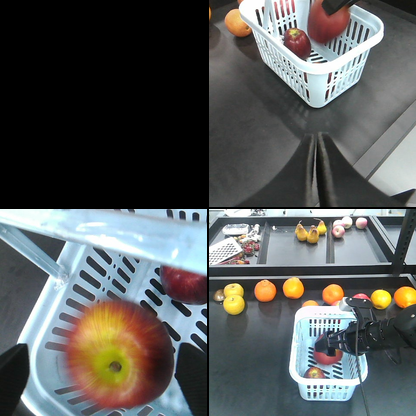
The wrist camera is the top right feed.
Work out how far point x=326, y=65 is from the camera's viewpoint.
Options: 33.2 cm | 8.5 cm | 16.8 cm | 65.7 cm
33.2 cm
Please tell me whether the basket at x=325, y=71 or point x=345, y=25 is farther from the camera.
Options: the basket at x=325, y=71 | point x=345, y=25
point x=345, y=25
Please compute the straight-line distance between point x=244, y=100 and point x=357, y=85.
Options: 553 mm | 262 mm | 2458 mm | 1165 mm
262 mm
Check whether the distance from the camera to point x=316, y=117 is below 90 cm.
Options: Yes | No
Yes
